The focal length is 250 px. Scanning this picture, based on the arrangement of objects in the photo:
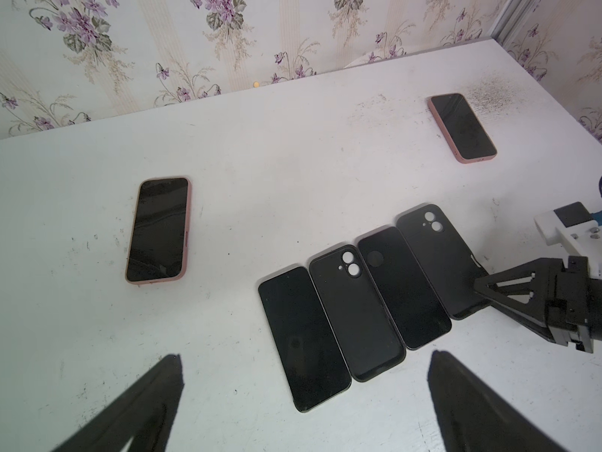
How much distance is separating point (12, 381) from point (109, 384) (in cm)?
10.7

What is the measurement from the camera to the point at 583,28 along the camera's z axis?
19.89 inches

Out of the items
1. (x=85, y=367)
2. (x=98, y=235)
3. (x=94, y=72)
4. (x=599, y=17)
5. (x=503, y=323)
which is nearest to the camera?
(x=85, y=367)

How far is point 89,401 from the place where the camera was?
0.951 feet

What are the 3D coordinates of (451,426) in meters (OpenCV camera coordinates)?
(0.050, 0.062, 0.083)

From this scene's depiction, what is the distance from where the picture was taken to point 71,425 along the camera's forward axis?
0.921 ft

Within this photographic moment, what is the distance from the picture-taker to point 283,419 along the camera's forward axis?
28.4cm

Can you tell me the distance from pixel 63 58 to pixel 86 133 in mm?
103

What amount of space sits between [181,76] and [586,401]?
2.444 ft

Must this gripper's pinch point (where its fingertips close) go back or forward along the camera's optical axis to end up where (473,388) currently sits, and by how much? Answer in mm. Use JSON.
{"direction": "back", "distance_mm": 23}

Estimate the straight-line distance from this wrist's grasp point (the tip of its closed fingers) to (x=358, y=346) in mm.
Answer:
242

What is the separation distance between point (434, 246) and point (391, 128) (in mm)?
224

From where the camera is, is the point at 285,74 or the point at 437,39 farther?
the point at 437,39

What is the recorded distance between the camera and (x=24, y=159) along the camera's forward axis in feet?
1.376

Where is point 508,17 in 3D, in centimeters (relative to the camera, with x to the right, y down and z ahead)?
(50.8, -47.8, 60.0)

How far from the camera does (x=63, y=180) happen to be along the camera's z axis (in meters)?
0.404

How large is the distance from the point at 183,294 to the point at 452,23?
0.775 metres

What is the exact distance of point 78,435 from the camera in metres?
0.062

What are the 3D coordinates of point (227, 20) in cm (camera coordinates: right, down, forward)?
(-12.6, -33.1, 43.5)

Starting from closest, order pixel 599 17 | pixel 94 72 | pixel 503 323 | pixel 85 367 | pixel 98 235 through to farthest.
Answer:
pixel 85 367
pixel 503 323
pixel 98 235
pixel 94 72
pixel 599 17

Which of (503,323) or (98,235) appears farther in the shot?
(98,235)

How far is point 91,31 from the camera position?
390 millimetres

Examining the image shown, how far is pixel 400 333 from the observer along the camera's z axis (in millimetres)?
318

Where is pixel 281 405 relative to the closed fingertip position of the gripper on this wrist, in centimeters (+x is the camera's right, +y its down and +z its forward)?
(-2.5, 14.1, 19.4)

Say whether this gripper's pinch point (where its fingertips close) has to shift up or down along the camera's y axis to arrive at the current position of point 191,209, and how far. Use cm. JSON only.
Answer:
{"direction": "up", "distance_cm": 7.3}

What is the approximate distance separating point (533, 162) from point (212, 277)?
0.574 meters

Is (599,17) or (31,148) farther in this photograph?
(599,17)
